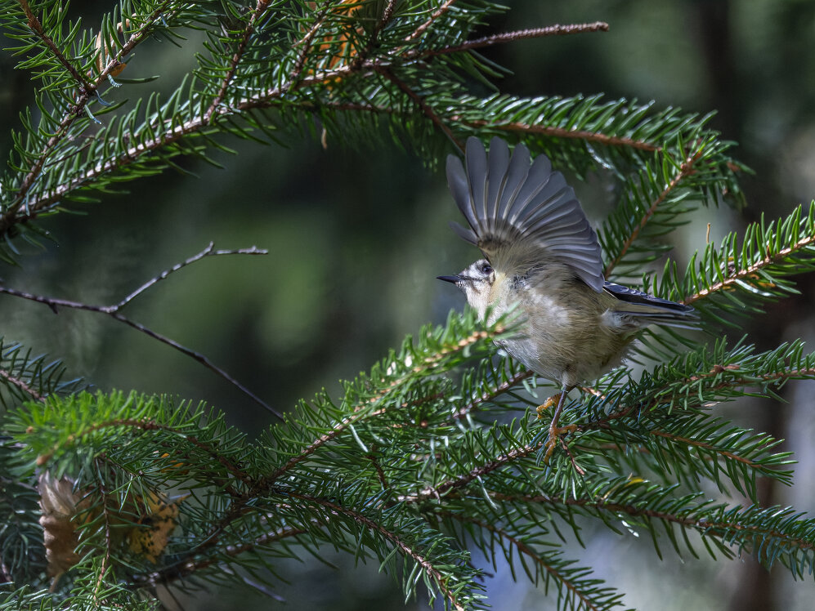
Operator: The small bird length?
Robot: Estimated 8.7 cm.
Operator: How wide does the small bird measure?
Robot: Something like 4.5 cm.
